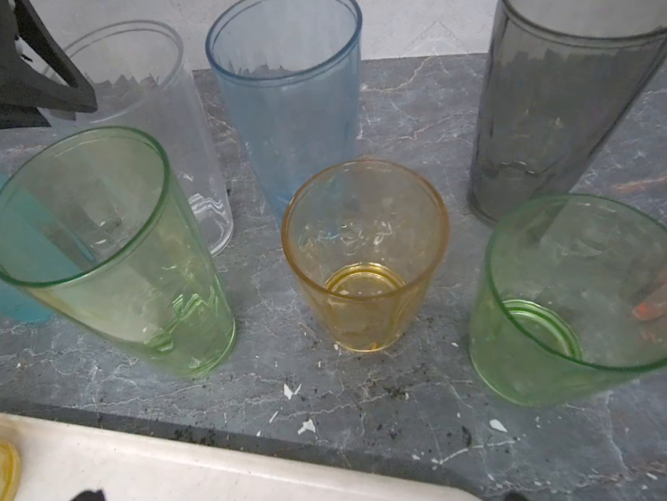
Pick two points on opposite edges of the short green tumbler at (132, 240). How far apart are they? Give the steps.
Physical span ≈ 7.3 cm
Opposite edges: (83, 325), (172, 173)
Apparent span = √((172 − 83)² + (325 − 173)²) = 176 px
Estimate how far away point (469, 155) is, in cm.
33.1
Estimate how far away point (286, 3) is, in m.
0.23
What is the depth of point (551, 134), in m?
0.21
